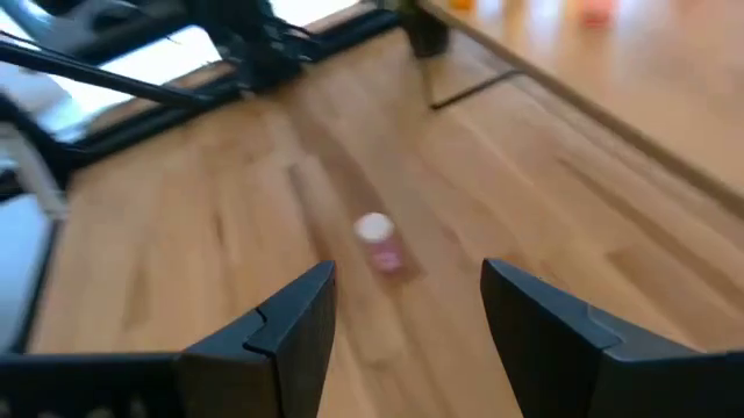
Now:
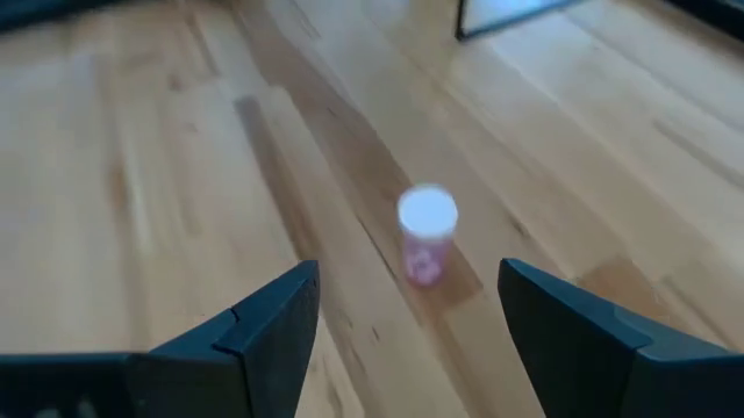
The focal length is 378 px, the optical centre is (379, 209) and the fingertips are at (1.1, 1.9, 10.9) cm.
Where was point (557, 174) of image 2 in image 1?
[482, 199]
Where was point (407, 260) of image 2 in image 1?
[376, 257]
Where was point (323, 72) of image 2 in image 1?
[341, 142]
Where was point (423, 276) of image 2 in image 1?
[387, 266]
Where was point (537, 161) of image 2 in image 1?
[471, 191]
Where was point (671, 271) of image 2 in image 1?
[545, 256]
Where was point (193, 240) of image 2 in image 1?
[261, 257]
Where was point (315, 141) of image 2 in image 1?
[333, 188]
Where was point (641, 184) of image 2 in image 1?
[539, 201]
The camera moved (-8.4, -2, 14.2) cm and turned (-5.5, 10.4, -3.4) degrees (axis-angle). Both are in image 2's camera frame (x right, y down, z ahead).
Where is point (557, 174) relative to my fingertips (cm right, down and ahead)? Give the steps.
Match in image 1: (482, 199)
Lens distortion: small
Without the rotation = (482, 199) rotated by (5.5, -10.4, 3.4) degrees = (413, 167)
Disparity in x = 413 − 557 = -144 px
Pixels from centre = 413 − 379 = 34 px
Depth = (focal length × move right − pixels from centre × move ahead) ÷ disparity = (378 × (-8.4) − 34 × 14.2) ÷ (-144) = (-3175.2 − 482.8) ÷ (-144) = -3658 ÷ (-144) = 25.4 cm
Right of the camera = (x − centre x) × depth ÷ focal length = (557 − 379) × 25.4 ÷ 378 = 12.0 cm
Down from the camera = (y − centre y) × depth ÷ focal length = (174 − 209) × 25.4 ÷ 378 = -2.4 cm
Offset = (right, down, depth) − fingertips = (12.0, -2.4, 25.4) − (1.1, 1.9, 10.9) = (10.9, -4.3, 14.5) cm
If I closed now, would that point be between the fingertips? no
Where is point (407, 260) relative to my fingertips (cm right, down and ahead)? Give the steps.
Match in image 1: (376, 257)
Lens distortion: small
Without the rotation = (376, 257) rotated by (5.5, -10.4, 3.4) degrees = (305, 219)
Disparity in x = 305 − 407 = -102 px
Pixels from centre = 305 − 379 = -74 px
Depth = (focal length × move right − pixels from centre × move ahead) ÷ disparity = (378 × (-8.4) − (-74) × 14.2) ÷ (-102) = (-3175.2 − (-1050.8)) ÷ (-102) = -2124.4 ÷ (-102) = 20.8 cm
Right of the camera = (x − centre x) × depth ÷ focal length = (407 − 379) × 20.8 ÷ 378 = 1.5 cm
Down from the camera = (y − centre y) × depth ÷ focal length = (260 − 209) × 20.8 ÷ 378 = 2.8 cm
Offset = (right, down, depth) − fingertips = (1.5, 2.8, 20.8) − (1.1, 1.9, 10.9) = (0.4, 0.9, 9.9) cm
If I closed now, would that point be between the fingertips? no
